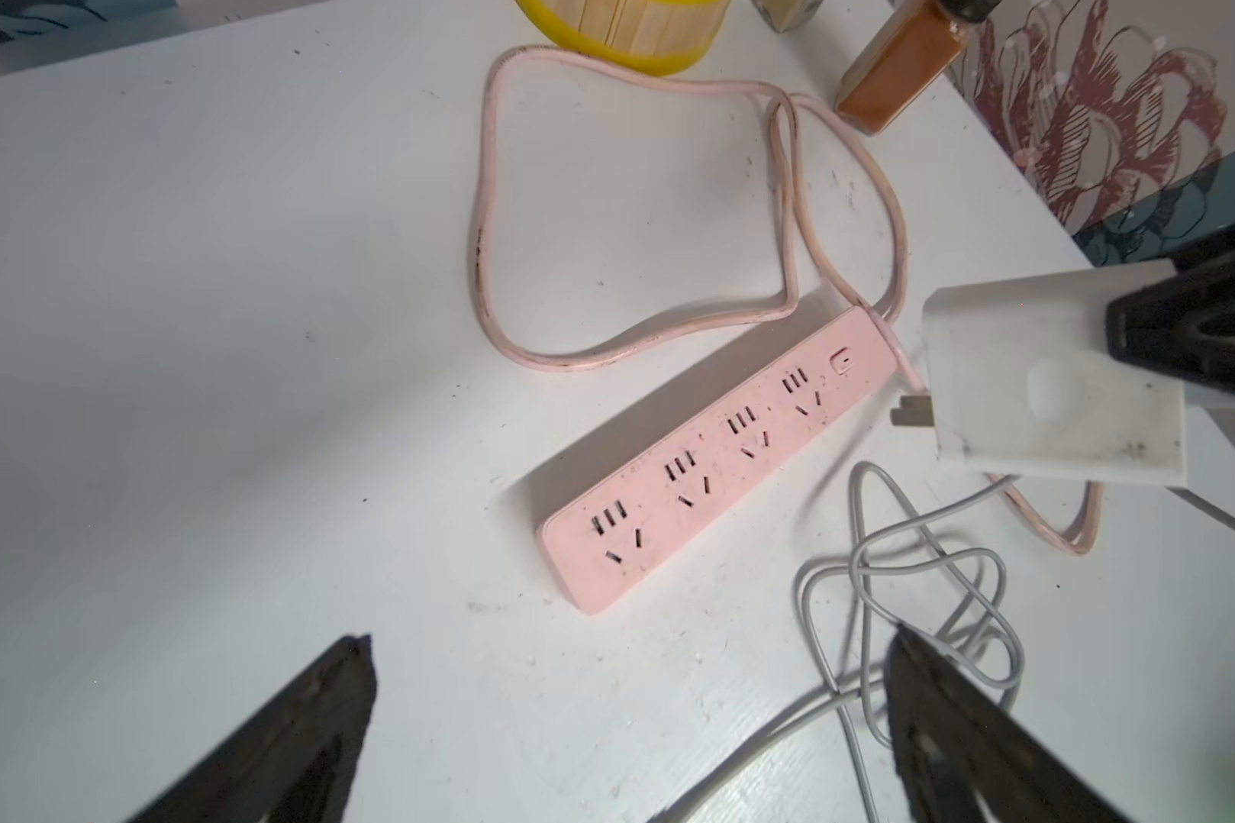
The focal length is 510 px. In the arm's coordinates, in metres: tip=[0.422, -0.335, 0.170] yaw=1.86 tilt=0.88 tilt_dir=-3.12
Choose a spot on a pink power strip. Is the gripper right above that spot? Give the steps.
Pink power strip: pixel (628, 524)
Going straight down, the gripper lands at: (514, 611)
Error right in the picture ≈ 0.044 m
Error up in the picture ≈ 0.034 m
Picture right, in the arm's axes = (cos(yaw), sin(yaw)) = (cos(1.86), sin(1.86)) = (-0.285, 0.958)
Picture up, in the arm's axes = (-sin(yaw), cos(yaw)) = (-0.958, -0.285)
Move = error right × picture right + error up × picture up = 0.044 × (-0.285, 0.958) + 0.034 × (-0.958, -0.285) = (-0.045, 0.032) m
Target = tip + move = (0.422, -0.335) + (-0.045, 0.032) = (0.377, -0.303) m
Distance to move = √((-0.045)² + 0.032²) = 0.055 m
Lined up (within 0.02 m)? 0.055 ≥ 0.02, so no
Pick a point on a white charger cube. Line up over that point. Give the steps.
White charger cube: pixel (1040, 406)
Going straight down, the gripper lands at: (514, 611)
Error right in the picture ≈ 0.124 m
Error up in the picture ≈ 0.055 m
Picture right, in the arm's axes = (cos(yaw), sin(yaw)) = (cos(1.86), sin(1.86)) = (-0.285, 0.958)
Picture up, in the arm's axes = (-sin(yaw), cos(yaw)) = (-0.958, -0.285)
Move = error right × picture right + error up × picture up = 0.124 × (-0.285, 0.958) + 0.055 × (-0.958, -0.285) = (-0.088, 0.103) m
Target = tip + move = (0.422, -0.335) + (-0.088, 0.103) = (0.334, -0.232) m
Distance to move = √((-0.088)² + 0.103²) = 0.135 m
Lined up already (within 0.02 m)? 0.135 ≥ 0.02, so no
